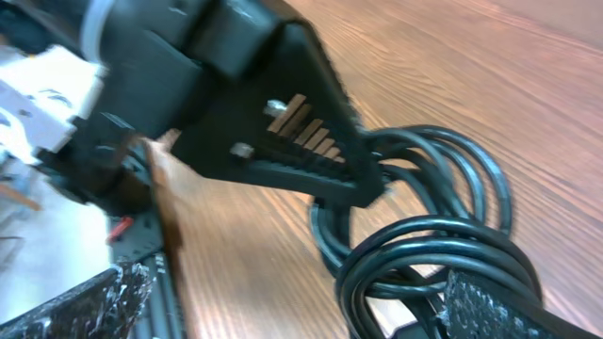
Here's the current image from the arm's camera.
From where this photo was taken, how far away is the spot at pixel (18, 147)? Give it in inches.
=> 12.0 inches from the camera.
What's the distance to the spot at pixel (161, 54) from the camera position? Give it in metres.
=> I'd say 0.073 metres.
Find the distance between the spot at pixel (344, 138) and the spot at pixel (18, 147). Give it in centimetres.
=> The distance is about 35.3 centimetres.
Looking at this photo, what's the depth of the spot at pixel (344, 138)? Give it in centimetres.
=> Maybe 11.6 centimetres.
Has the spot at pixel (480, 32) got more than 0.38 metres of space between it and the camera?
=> yes
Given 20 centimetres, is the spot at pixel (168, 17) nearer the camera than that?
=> yes
